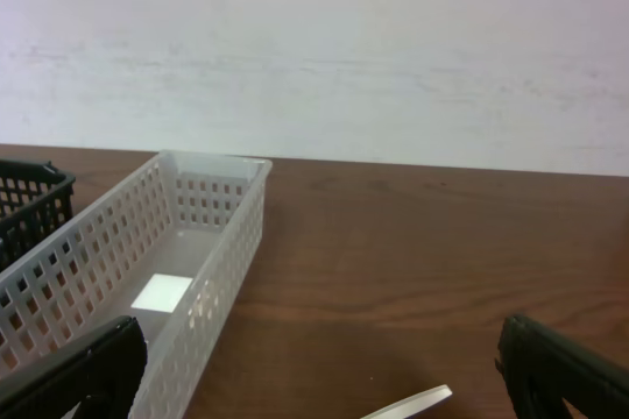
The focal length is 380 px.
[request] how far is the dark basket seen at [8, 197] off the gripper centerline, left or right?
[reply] Should be 29.8 cm to the left.
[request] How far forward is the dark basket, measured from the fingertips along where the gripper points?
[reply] 25.9 cm along the approach axis.
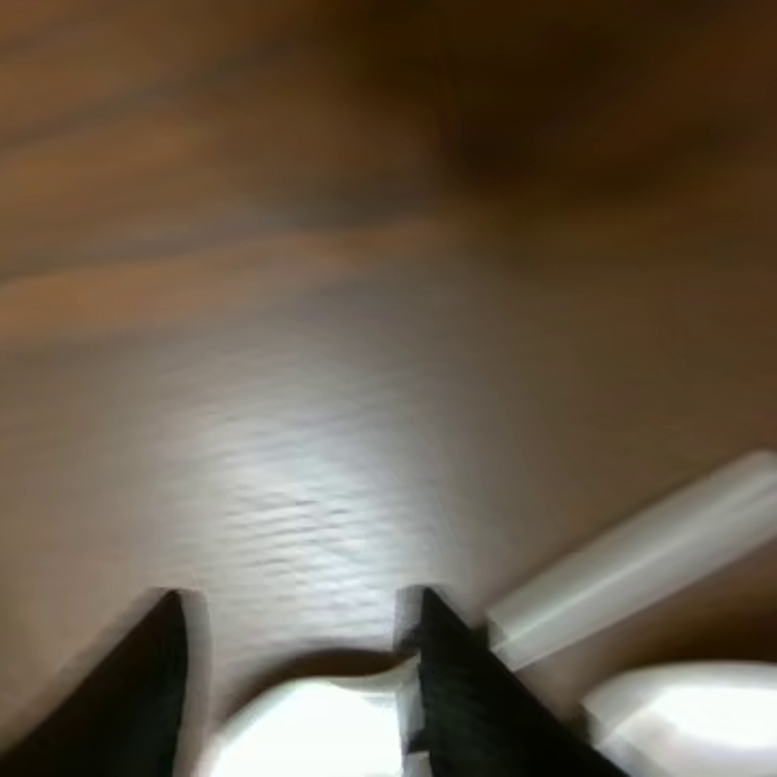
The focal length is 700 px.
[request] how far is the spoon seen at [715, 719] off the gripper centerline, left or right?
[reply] Should be 10.7 cm to the right.
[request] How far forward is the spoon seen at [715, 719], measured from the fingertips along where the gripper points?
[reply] 5.3 cm along the approach axis.
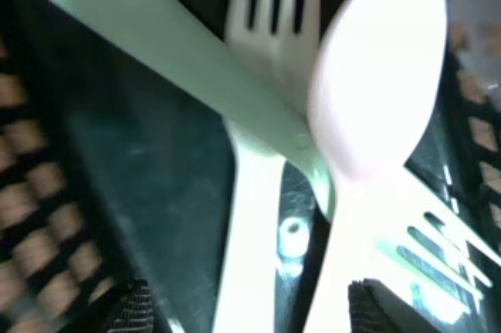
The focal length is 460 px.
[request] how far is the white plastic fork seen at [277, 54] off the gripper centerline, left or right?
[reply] Should be 1.0 cm to the right.
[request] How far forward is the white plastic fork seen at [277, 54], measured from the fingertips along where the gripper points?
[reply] 5.2 cm along the approach axis.
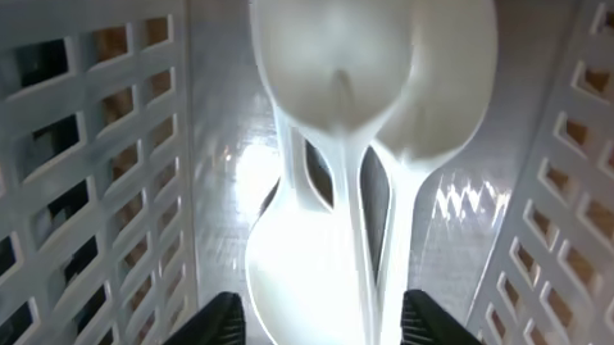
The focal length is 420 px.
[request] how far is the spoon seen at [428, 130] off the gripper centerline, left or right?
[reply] Should be 3.0 cm to the right.
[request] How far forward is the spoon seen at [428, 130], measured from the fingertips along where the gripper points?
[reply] 3.4 cm along the approach axis.
